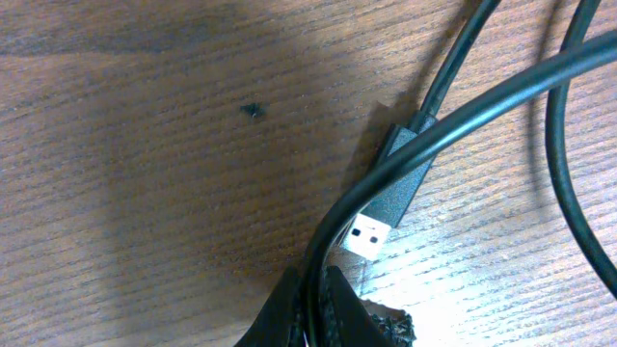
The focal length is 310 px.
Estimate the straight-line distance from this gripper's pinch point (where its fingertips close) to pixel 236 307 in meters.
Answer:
0.02

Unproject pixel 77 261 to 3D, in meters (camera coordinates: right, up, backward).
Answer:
(-0.068, -0.025, -0.090)

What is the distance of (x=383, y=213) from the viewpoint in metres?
0.09

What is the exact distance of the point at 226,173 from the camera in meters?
0.09

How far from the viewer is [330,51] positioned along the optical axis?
0.09 m

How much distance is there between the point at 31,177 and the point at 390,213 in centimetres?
10.1

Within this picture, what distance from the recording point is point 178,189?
0.09 metres

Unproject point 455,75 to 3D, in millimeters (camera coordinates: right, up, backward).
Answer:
(42, 29, -90)

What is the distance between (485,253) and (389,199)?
41mm

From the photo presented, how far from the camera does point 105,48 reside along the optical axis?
0.08m

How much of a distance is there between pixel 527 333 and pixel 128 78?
0.15 m

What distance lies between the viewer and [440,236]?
0.10 metres

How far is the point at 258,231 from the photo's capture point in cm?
9.3

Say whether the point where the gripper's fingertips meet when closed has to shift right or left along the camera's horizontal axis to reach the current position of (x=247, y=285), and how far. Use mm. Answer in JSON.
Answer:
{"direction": "left", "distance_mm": 19}

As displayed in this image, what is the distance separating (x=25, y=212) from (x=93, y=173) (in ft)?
0.07

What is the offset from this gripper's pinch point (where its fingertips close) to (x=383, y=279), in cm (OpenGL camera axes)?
(2.4, 0.1, -0.3)

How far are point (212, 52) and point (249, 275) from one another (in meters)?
0.07

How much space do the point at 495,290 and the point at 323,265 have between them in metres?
0.06

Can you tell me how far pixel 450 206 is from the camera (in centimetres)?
9.8

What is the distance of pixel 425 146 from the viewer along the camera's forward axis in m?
0.07

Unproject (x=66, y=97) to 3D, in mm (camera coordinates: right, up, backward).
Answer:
(-67, 21, -85)
